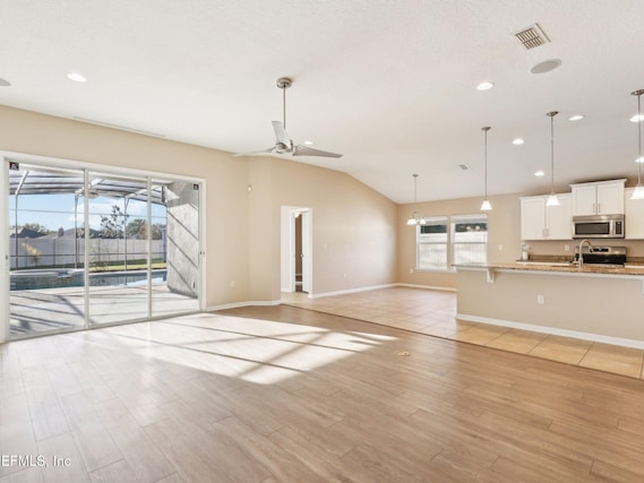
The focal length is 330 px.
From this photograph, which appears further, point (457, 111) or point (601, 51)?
point (457, 111)

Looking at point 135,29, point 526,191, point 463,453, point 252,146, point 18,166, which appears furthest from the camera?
point 526,191

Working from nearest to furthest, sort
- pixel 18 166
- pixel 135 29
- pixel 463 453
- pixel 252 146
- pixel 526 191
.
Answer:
1. pixel 463 453
2. pixel 135 29
3. pixel 18 166
4. pixel 252 146
5. pixel 526 191

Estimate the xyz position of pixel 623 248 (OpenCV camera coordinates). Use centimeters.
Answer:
(596, 13, 681)

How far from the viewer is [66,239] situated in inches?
188

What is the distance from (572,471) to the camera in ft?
6.39

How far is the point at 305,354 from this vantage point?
12.7 ft

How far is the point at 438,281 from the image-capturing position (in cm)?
946

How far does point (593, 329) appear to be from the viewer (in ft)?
14.9

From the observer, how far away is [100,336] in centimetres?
450

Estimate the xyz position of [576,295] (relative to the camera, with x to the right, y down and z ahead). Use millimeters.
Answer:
(3492, 746, 4695)

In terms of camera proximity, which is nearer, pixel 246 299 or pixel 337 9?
pixel 337 9

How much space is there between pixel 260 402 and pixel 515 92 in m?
4.30

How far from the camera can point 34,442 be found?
2.10 metres

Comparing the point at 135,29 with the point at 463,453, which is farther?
the point at 135,29

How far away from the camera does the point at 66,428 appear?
227 cm

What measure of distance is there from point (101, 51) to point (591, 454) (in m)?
4.86

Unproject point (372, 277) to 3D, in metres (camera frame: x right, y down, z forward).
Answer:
(1.43, 1.03, 9.42)

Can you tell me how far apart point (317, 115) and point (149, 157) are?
297cm

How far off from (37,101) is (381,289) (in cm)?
816

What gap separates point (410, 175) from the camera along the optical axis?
8.21m

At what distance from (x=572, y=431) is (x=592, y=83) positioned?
3.54 m

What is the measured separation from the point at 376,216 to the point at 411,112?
5.13 meters
